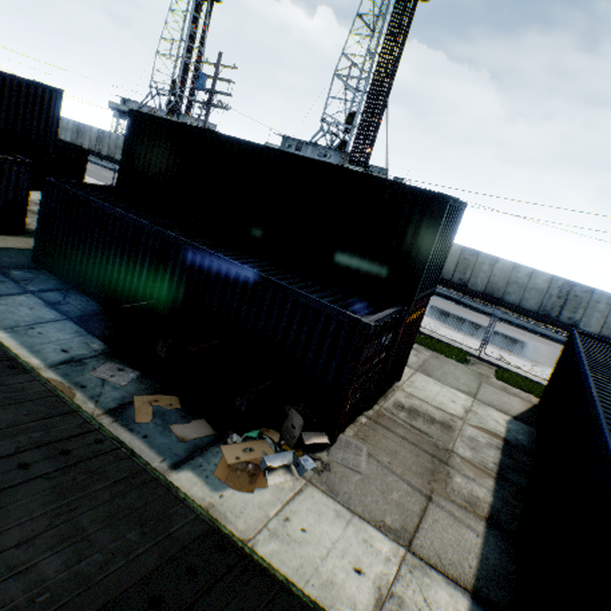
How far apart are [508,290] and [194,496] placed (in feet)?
93.5

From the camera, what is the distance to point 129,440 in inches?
325

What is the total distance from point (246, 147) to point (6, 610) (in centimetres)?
1288

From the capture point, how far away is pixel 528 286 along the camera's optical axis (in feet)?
97.9

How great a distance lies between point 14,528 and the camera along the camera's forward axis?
2.19 m

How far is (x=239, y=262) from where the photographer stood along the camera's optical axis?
11101mm

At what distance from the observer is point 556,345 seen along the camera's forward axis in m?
26.0

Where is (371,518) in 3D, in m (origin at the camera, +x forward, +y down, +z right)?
(8.27, 3.84, 1.19)

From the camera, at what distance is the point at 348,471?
931 centimetres

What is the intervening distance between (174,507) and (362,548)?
19.2 feet

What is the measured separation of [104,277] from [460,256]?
25.8 metres

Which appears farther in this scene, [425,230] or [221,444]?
[425,230]

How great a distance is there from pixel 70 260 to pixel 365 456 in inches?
432

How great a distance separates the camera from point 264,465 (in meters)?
8.41

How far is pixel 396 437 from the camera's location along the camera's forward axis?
1104 centimetres

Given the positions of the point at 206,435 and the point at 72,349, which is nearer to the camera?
the point at 206,435

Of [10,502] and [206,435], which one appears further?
[206,435]

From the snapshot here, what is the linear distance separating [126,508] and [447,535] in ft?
24.8

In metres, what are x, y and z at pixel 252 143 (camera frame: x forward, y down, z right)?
(12.94, -5.10, -1.68)

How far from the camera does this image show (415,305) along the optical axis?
11917 mm

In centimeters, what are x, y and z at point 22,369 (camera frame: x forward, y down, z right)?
(350, 50, -230)

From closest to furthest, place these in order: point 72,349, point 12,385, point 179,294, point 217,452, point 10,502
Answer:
1. point 10,502
2. point 12,385
3. point 217,452
4. point 72,349
5. point 179,294

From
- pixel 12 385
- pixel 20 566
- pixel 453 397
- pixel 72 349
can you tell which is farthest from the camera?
pixel 453 397
